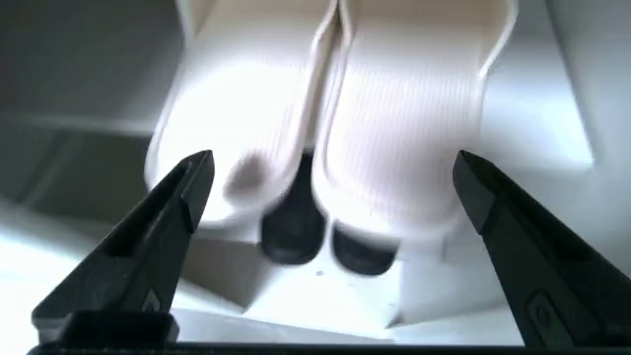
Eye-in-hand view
**Question:** From where this photo was taken, how far away is the spot at 291,336 in centimetres? No need to be exact. Leave out the unit.
**Answer:** 49

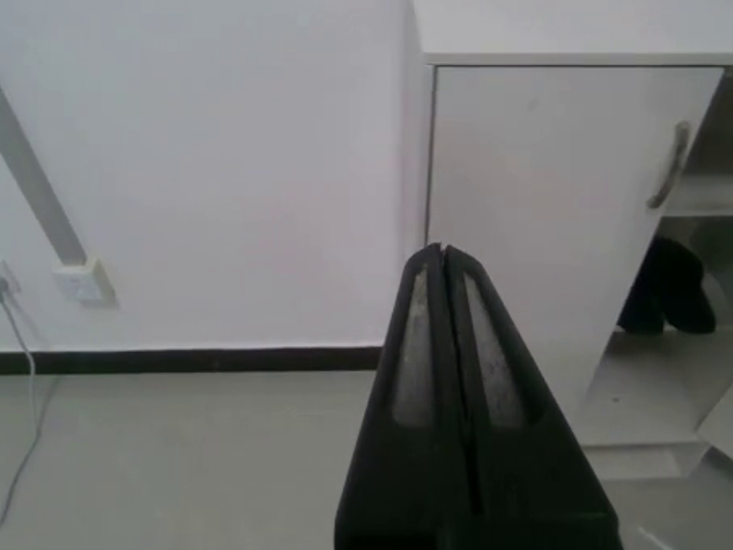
**Question:** From where this photo was taken, how far away is the white cabinet located at 533,199 in centimetres? No need to be exact. Leave out the unit.
**Answer:** 48

